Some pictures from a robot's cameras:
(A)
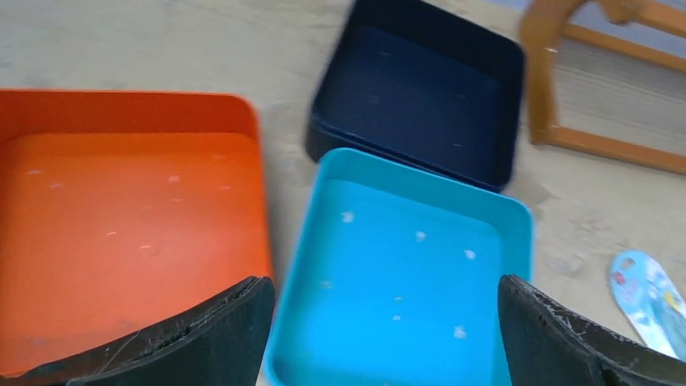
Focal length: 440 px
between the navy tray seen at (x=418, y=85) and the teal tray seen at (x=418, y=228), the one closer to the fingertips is the teal tray.
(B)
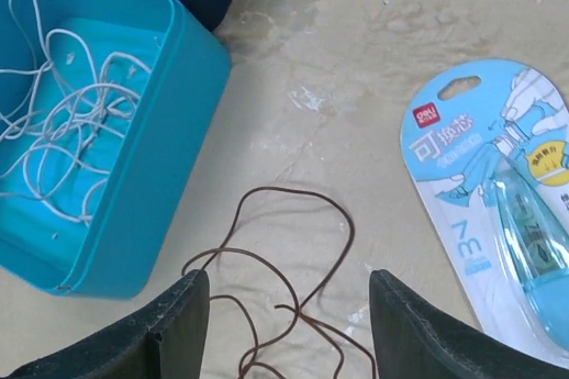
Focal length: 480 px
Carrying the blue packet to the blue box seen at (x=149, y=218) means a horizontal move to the left in the frame.
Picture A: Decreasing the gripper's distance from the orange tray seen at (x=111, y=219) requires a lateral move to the left.
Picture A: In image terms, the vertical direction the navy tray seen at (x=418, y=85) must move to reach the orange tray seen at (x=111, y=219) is down.
